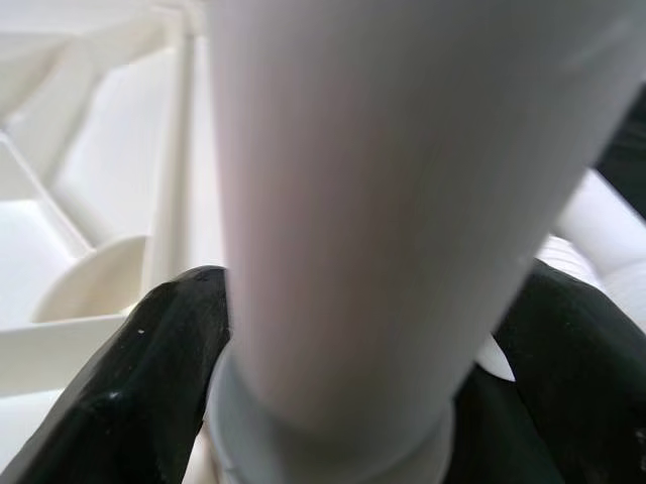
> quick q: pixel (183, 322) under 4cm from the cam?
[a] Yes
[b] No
b
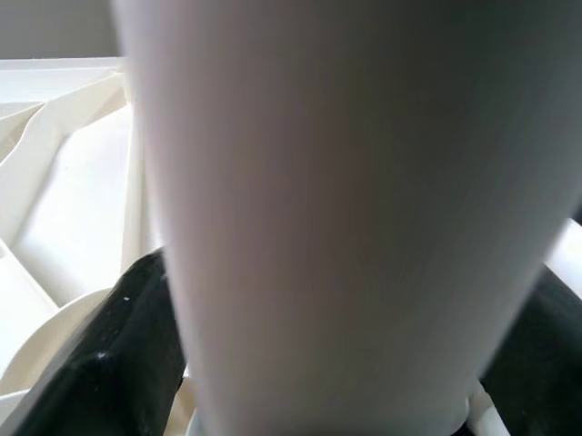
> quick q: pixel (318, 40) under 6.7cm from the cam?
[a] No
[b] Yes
b
